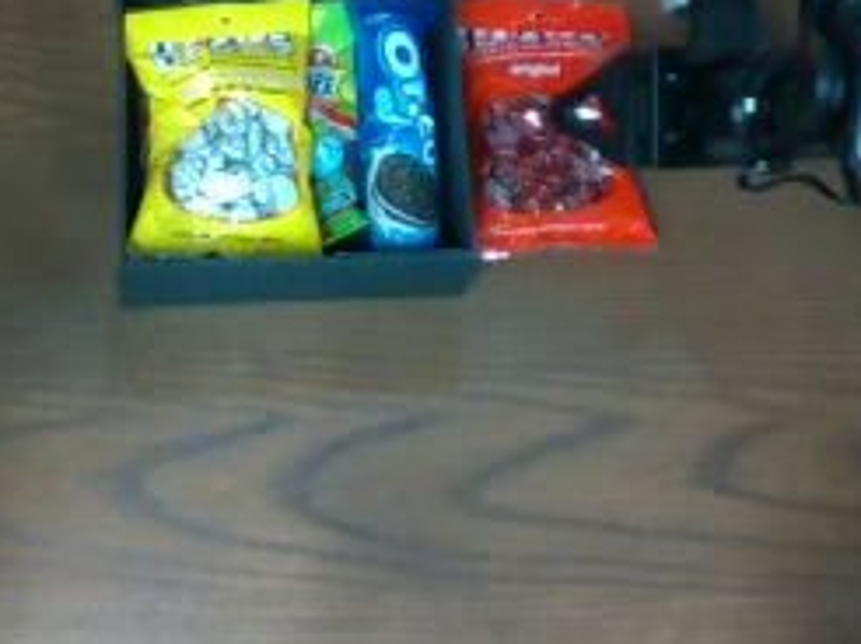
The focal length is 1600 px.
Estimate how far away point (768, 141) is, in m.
0.826
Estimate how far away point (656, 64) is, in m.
0.844
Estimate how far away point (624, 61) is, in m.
0.883
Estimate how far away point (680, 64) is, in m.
0.850
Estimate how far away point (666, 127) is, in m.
0.844
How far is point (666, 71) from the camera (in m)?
0.843
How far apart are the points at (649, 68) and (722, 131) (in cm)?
5.1
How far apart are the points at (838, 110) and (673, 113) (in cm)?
13.0
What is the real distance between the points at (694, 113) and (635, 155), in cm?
4.0
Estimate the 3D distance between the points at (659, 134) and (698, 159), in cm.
3.4
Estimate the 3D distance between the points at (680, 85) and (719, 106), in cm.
2.4
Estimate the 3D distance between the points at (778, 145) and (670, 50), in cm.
7.5
